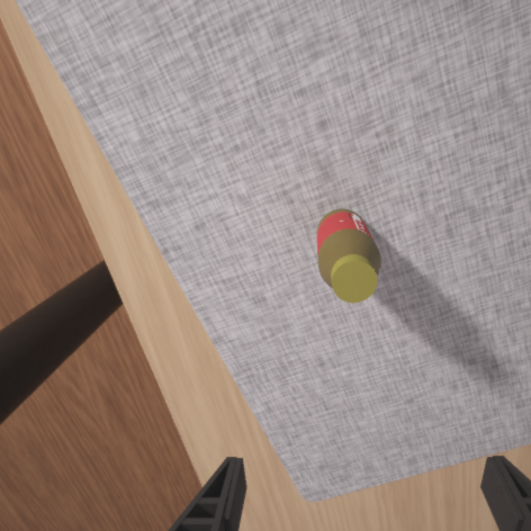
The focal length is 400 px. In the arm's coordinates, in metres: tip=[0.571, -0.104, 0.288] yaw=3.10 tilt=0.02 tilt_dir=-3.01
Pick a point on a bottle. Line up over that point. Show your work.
Bottle: at (348, 255)
Going straight down, the gripper lands at: (330, 253)
Gap right in the picture ~ 0.011 m
Gap up in the picture ~ 0.002 m
Picture right, in the arm's axes = (cos(yaw), sin(yaw)) = (cos(3.10), sin(3.10)) = (-0.999, 0.042)
Picture up, in the arm's axes = (-sin(yaw), cos(yaw)) = (-0.042, -0.999)
Move = gap right * picture right + gap up * picture up = 0.011 * (-0.999, 0.042) + 0.002 * (-0.042, -0.999) = (-0.011, -0.002) m
Target = tip + move = (0.571, -0.104) + (-0.011, -0.002) = (0.560, -0.106) m
Distance to move = sqrt((-0.011)**2 + (-0.002)**2) = 0.011 m
Already lined up (within 0.02 m)? 0.011 < 0.02, so yes
